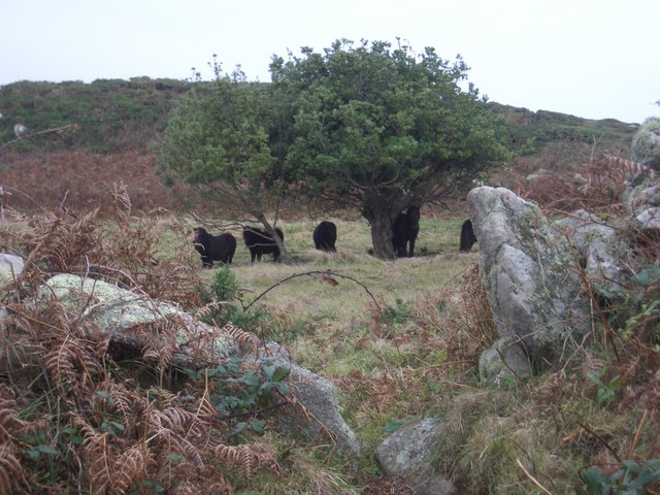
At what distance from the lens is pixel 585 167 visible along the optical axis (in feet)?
18.5

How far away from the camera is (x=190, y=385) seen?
441 cm

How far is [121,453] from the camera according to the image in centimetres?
378

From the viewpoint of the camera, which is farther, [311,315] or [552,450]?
[311,315]

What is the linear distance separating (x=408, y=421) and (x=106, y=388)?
7.03ft

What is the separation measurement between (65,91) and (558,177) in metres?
54.2

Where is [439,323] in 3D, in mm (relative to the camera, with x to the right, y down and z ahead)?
(1068, 737, 7164)

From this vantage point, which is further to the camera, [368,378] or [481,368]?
[368,378]

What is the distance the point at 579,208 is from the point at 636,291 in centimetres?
149

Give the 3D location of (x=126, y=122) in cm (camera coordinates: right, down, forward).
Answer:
(-1317, -810, 4766)

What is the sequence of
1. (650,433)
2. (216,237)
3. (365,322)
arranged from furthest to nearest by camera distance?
(216,237)
(365,322)
(650,433)

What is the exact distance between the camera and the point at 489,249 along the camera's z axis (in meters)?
5.39

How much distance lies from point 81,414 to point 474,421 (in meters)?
2.37

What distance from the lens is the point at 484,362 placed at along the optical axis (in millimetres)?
5379

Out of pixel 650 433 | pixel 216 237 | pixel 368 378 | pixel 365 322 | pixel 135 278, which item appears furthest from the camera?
pixel 216 237

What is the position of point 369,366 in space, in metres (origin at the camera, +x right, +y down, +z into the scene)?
(0.38, 1.14, 7.04)

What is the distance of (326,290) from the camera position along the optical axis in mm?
14398

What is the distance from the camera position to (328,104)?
20.5 metres

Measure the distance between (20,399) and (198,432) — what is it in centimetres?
95

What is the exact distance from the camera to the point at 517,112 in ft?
169

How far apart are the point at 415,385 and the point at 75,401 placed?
8.97ft

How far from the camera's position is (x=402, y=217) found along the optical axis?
2291 centimetres

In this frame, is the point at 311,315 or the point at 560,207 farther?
the point at 311,315
